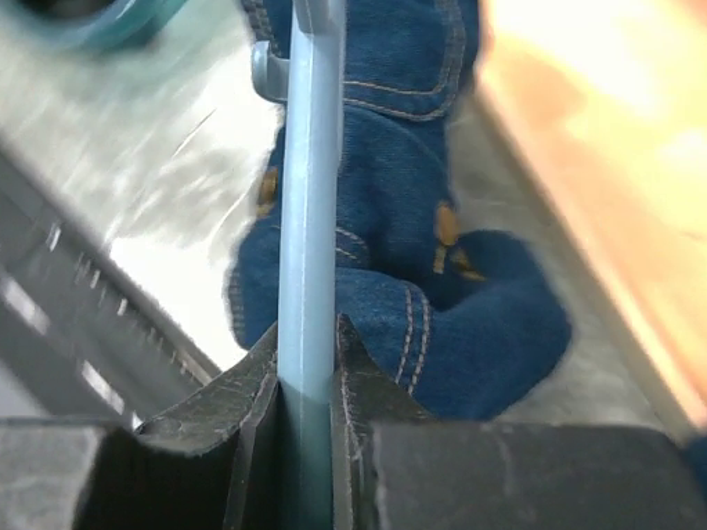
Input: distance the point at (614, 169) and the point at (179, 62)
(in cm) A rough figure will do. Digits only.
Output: 41
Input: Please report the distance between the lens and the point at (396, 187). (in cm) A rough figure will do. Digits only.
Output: 20
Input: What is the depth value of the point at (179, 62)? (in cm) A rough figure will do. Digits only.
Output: 51
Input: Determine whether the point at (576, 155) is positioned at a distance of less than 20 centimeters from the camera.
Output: no
